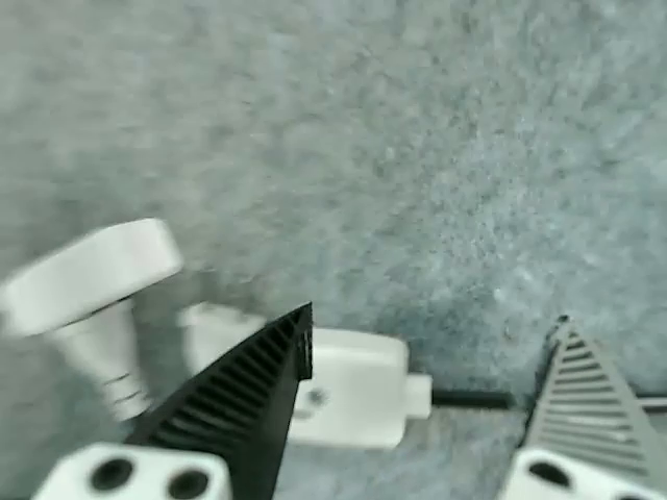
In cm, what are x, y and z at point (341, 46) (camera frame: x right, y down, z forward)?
(0.3, -6.2, 14.4)

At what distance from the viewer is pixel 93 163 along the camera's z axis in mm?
166

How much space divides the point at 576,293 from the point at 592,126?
47mm

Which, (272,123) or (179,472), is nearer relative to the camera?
(179,472)

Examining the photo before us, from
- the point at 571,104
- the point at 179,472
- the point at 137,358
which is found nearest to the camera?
the point at 179,472

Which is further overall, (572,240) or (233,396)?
(572,240)

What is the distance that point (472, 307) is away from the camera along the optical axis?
142 mm

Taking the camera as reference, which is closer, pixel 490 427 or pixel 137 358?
pixel 490 427

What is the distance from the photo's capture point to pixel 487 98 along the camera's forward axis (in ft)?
0.446

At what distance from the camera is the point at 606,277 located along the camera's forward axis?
13.3cm

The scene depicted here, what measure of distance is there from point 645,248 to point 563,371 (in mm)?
56

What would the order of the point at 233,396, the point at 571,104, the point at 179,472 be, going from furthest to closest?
1. the point at 571,104
2. the point at 233,396
3. the point at 179,472

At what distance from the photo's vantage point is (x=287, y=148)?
0.493ft

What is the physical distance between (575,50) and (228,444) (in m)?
0.132

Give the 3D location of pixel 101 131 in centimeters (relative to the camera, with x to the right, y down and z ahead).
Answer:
(-8.0, -4.1, 16.5)

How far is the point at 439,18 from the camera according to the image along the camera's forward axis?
0.138 metres

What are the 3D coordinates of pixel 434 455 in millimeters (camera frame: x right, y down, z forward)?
(32, 65, 148)

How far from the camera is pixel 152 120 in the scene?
16.0 centimetres

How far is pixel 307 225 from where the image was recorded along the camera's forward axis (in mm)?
151

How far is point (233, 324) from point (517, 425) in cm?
9.5

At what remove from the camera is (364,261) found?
14.8cm

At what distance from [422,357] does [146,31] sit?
0.140m
